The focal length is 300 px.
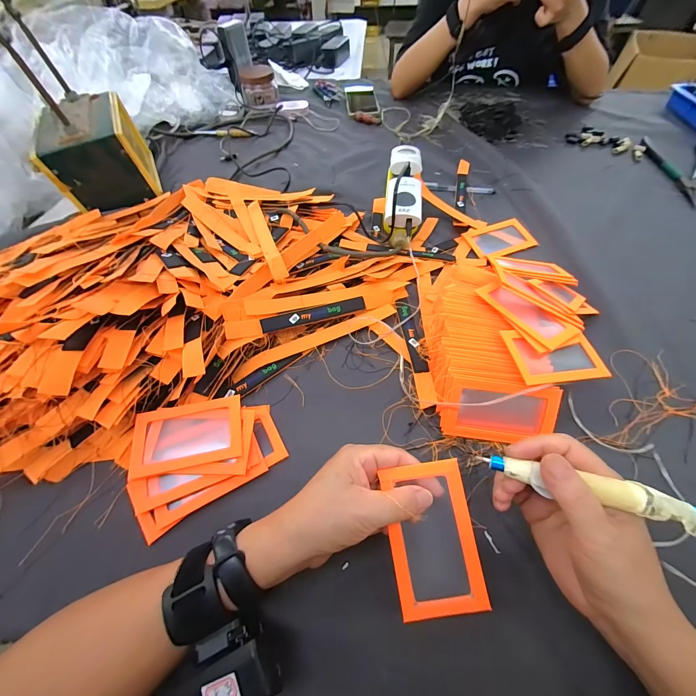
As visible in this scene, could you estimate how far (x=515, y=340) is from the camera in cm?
31.0

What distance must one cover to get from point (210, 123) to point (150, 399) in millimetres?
740

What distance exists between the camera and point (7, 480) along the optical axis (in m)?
0.30

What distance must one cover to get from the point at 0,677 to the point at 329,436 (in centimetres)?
25.6

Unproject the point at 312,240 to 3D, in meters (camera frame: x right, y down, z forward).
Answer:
(-0.051, -0.156, 0.431)

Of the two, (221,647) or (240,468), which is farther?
(240,468)

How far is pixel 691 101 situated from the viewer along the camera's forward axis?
0.66 metres

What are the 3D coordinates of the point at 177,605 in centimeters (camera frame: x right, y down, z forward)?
(-11.0, 16.7, 19.4)

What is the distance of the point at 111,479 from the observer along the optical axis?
296 millimetres

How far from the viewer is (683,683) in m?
0.17

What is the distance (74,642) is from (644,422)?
51.3 centimetres

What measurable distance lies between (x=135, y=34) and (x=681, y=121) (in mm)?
1229

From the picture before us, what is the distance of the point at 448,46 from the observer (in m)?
0.63

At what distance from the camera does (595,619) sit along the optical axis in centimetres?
19.9

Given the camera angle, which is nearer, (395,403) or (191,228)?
(395,403)

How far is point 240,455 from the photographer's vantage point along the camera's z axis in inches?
11.47

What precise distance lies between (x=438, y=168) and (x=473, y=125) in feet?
0.54

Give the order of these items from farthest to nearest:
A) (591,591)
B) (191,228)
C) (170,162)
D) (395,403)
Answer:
1. (170,162)
2. (191,228)
3. (395,403)
4. (591,591)

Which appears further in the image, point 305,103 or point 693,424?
point 305,103

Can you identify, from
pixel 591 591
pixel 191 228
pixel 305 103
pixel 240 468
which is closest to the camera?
pixel 591 591

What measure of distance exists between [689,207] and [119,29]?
1.16m

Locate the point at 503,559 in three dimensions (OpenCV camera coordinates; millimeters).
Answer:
(134, 181, 256)

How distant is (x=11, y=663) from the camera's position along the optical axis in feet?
0.59
